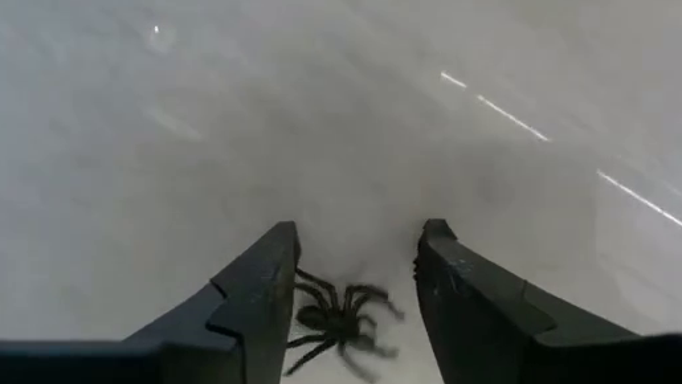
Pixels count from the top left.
1. how far between pixel (x=109, y=242) and pixel (x=171, y=88)
Use mm. No need to be exact.
42 mm
2. how far is it pixel (x=589, y=241) to pixel (x=111, y=290)
Use mm. No need to be exact.
119 mm
3. From the camera, how far is pixel (x=653, y=68), in mm? No need to be exact.
95 mm
4. i need the depth for pixel (x=364, y=102)
Use mm. No need to be exact.
98 mm
5. Compute the depth of pixel (x=171, y=88) in camera coordinates. Use mm. No need to be exact.
98 mm
6. depth of pixel (x=589, y=241)
Use mm. No need to be exact.
104 mm
7. Give me the range from the camera to pixel (x=111, y=290). Use mm. No need to be exact.
109 mm
8. Pixel (x=109, y=242) is how far from the camera, in mm? No need to be exact.
106 mm
